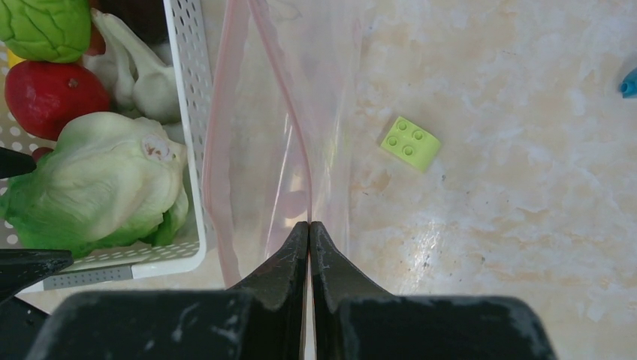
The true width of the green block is 31 mm.
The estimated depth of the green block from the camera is 288 mm.
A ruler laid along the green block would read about 47 mm.
